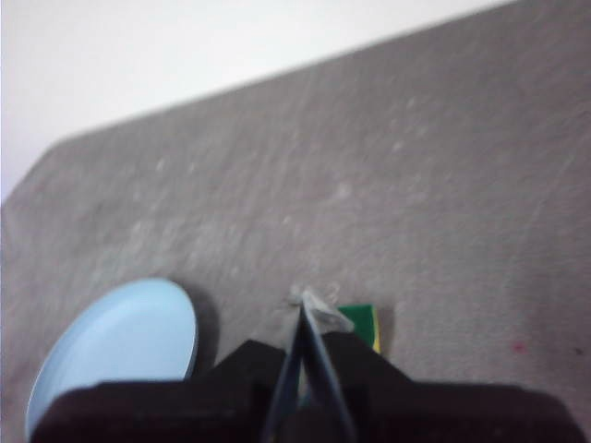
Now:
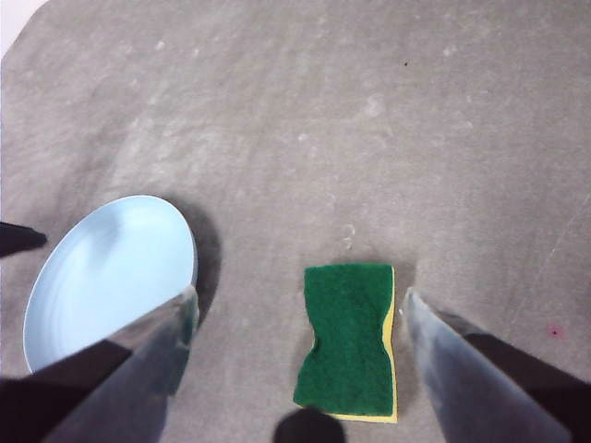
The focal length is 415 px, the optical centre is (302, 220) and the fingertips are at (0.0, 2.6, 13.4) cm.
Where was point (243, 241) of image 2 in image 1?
[239, 310]
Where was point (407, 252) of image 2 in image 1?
[385, 299]
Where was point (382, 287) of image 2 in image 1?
[366, 324]
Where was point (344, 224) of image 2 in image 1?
[329, 284]
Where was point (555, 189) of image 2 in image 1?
[496, 235]
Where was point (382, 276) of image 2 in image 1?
[365, 313]
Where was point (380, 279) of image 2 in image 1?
[364, 316]
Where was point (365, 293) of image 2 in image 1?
[351, 330]
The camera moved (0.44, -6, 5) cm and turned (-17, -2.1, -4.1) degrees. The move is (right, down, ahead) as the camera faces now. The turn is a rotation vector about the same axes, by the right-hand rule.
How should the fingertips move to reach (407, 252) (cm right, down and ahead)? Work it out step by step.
In image 1: (385, 299)
Lens distortion: small
Corrected for the turn = (385, 299) rotated by (17, 2.1, 4.1) degrees = (398, 181)
Shift in y = 181 - 252 = -71 px
Pixels from centre = 181 - 220 = -39 px
Depth = (focal length * move down - pixels from centre * move ahead) / shift = (415 * (-6) - (-39) * 5) / (-71) = (-2490 - (-195)) / (-71) = -2295 / (-71) = 32.3 cm
Right of the camera = (x - centre x) * depth / focal length = (407 - 302) * 32.3 / 415 = 8.2 cm
Down from the camera = (y - centre y) * depth / focal length = (252 - 220) * 32.3 / 415 = 2.5 cm
Offset = (right, down, depth) - fingertips = (8.2, 2.5, 32.3) - (0.0, 2.6, 13.4) = (8.2, -0.1, 18.9) cm
If I closed now, would that point be between the fingertips? no
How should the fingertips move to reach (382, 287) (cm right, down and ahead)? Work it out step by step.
In image 1: (366, 324)
Lens distortion: small
Corrected for the turn = (366, 324) rotated by (17, 2.1, 4.1) degrees = (376, 204)
Shift in y = 204 - 287 = -83 px
Pixels from centre = 204 - 220 = -16 px
Depth = (focal length * move down - pixels from centre * move ahead) / shift = (415 * (-6) - (-16) * 5) / (-83) = (-2490 - (-80)) / (-83) = -2410 / (-83) = 29.0 cm
Right of the camera = (x - centre x) * depth / focal length = (382 - 302) * 29.0 / 415 = 5.6 cm
Down from the camera = (y - centre y) * depth / focal length = (287 - 220) * 29.0 / 415 = 4.7 cm
Offset = (right, down, depth) - fingertips = (5.6, 4.7, 29.0) - (0.0, 2.6, 13.4) = (5.6, 2.1, 15.6) cm
If I closed now, would that point be between the fingertips? no
